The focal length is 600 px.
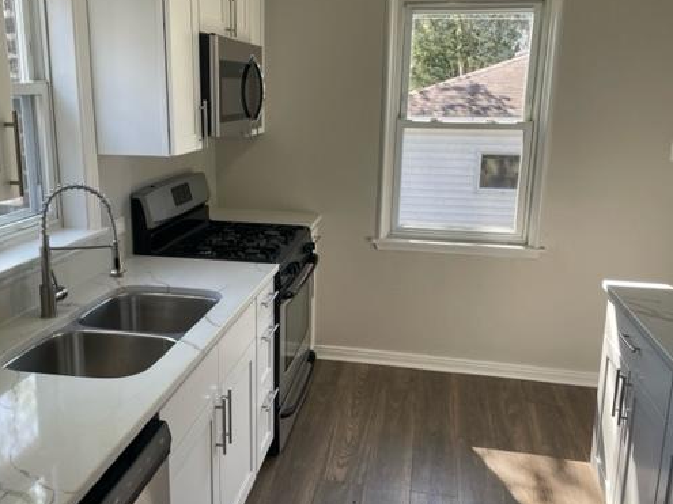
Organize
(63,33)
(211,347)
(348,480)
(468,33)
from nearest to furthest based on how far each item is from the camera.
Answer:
(211,347) → (63,33) → (348,480) → (468,33)

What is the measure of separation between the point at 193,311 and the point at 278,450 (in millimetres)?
914

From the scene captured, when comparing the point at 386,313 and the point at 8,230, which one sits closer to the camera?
the point at 8,230

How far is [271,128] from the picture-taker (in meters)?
3.30

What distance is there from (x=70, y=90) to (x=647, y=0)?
2.62 meters

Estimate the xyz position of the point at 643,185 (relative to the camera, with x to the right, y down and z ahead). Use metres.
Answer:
(1.56, -0.34, 3.09)

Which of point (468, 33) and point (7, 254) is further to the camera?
point (468, 33)

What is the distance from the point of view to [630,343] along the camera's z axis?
205 centimetres

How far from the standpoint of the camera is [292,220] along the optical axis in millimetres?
3140

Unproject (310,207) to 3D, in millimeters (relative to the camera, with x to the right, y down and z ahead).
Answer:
(-148, -256, 3386)

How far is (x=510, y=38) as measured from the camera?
308 cm

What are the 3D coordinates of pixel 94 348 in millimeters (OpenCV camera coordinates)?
(-722, 287, 1770)

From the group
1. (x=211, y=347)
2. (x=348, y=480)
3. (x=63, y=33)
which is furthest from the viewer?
(x=348, y=480)

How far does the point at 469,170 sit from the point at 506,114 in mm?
344

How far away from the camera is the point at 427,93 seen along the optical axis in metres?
3.21

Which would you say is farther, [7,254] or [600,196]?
[600,196]

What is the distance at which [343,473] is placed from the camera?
2.55m

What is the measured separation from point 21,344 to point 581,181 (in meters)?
2.67

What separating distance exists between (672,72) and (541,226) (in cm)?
95

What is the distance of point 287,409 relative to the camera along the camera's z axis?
8.78 ft

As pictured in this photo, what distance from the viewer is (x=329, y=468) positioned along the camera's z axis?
258 centimetres

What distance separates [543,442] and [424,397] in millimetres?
620

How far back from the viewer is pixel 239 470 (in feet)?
6.98
